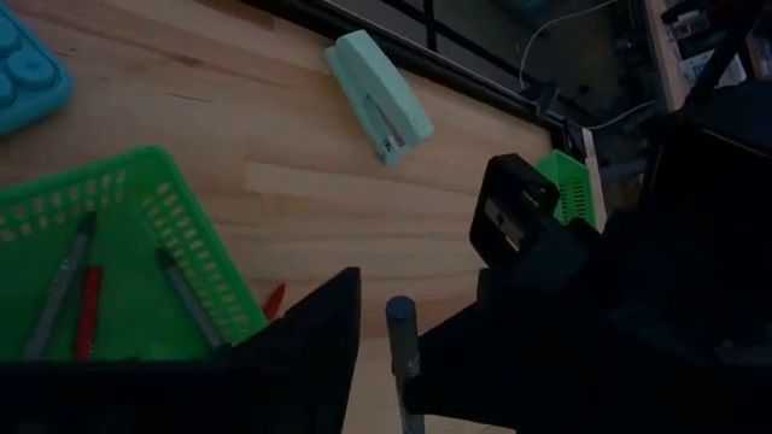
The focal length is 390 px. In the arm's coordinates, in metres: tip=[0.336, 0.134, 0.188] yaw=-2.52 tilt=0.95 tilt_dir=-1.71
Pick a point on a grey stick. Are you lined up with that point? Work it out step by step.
Grey stick: pixel (401, 306)
Spot straight below the gripper: (194, 313)
Gap right in the image ≈ -0.013 m (as if seen from straight overhead; perspective puts the point's pixel right of the landing spot)
Gap up in the image ≈ -0.006 m
Image right, in the arm's axes = (cos(yaw), sin(yaw)) = (cos(-2.52), sin(-2.52)) = (-0.813, -0.582)
Image up, in the arm's axes = (-sin(yaw), cos(yaw)) = (0.582, -0.813)
Move = gap right × image right + gap up × image up = -0.013 × (-0.813, -0.582) + (-0.006) × (0.582, -0.813) = (0.007, 0.012) m
New position = tip + move = (0.336, 0.134) + (0.007, 0.012) = (0.343, 0.146) m
Length of the move = √(0.007² + 0.012²) = 0.014 m
Lined up (within 0.02 m)? 0.014 < 0.02, so yes
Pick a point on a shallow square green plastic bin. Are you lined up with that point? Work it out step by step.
Shallow square green plastic bin: pixel (129, 187)
Spot straight below the gripper: (194, 313)
Gap right in the image ≈ -0.049 m
Gap up in the image ≈ 0.066 m
Image right, in the arm's axes = (cos(yaw), sin(yaw)) = (cos(-2.52), sin(-2.52)) = (-0.813, -0.582)
Image up, in the arm's axes = (-sin(yaw), cos(yaw)) = (0.582, -0.813)
Move = gap right × image right + gap up × image up = -0.049 × (-0.813, -0.582) + 0.066 × (0.582, -0.813) = (0.078, -0.025) m
New position = tip + move = (0.336, 0.134) + (0.078, -0.025) = (0.414, 0.109) m
Length of the move = √(0.078² + (-0.025)²) = 0.082 m
Lined up (within 0.02 m)? 0.082 ≥ 0.02, so no
